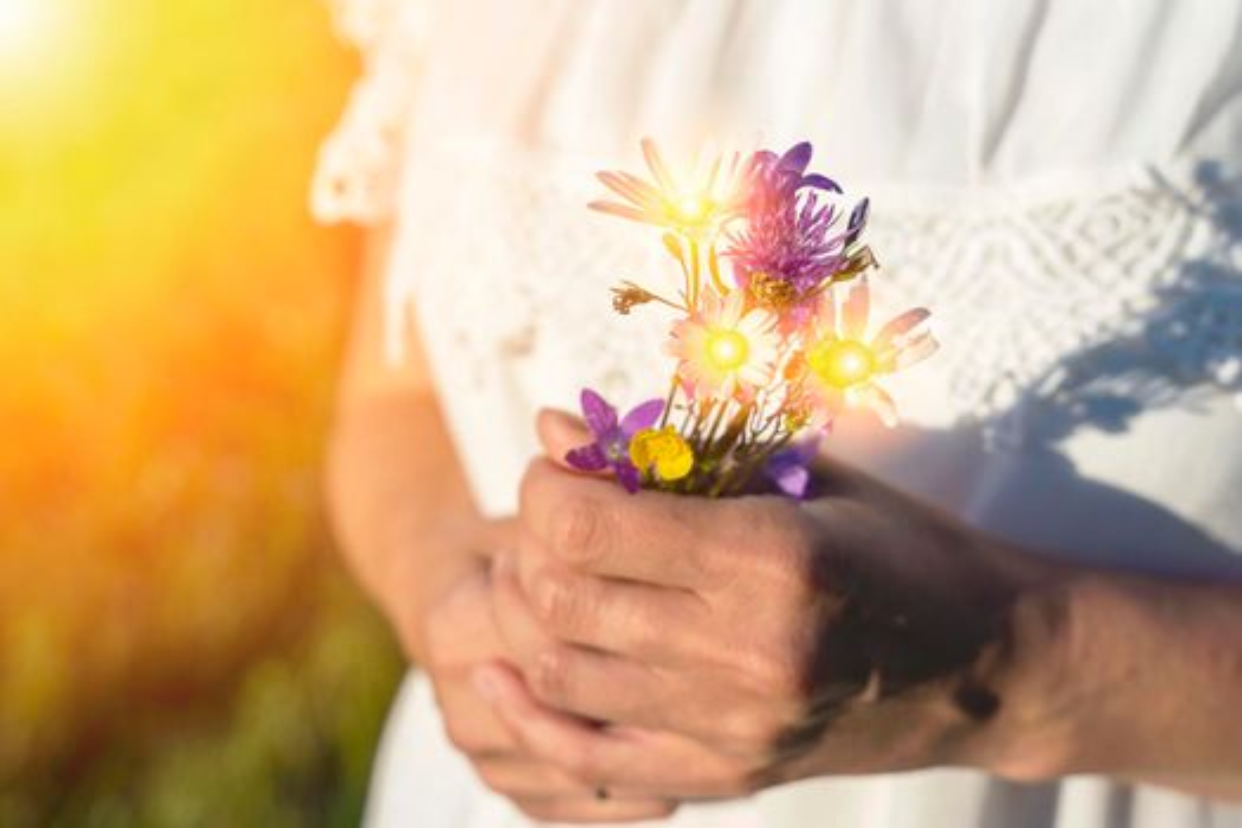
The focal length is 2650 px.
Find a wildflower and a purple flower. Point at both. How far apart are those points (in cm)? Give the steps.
Wildflower: pixel (677, 195), depth ≈ 53.2 cm
Purple flower: pixel (791, 230), depth ≈ 52.6 cm
Gap across the image ≈ 2.4 cm
Depth gap = 53.2 - 52.6 = 0.6 cm
Distance = √(gap across the image² + depth gap²) = √(2.4² + 0.6²) = 2.5 cm
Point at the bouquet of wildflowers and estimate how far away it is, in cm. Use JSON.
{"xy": [751, 330], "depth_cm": 53.4}
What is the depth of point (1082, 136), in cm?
72.7
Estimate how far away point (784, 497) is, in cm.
66.1
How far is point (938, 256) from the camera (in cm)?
74.8
